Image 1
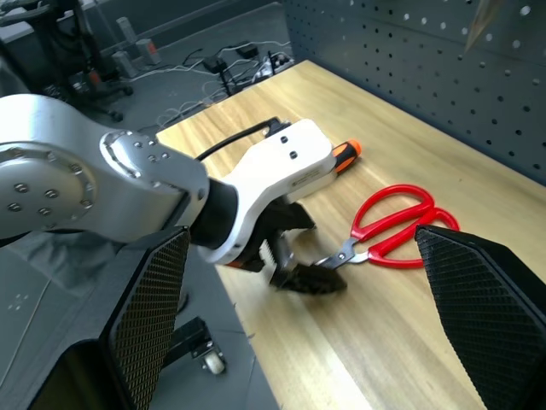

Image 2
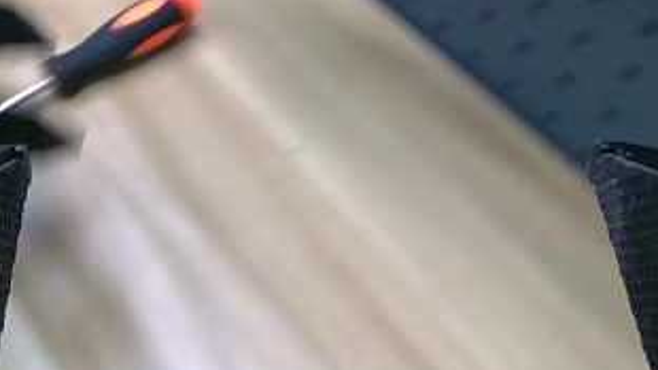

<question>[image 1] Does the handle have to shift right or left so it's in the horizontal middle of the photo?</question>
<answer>left</answer>
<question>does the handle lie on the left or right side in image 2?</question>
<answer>left</answer>
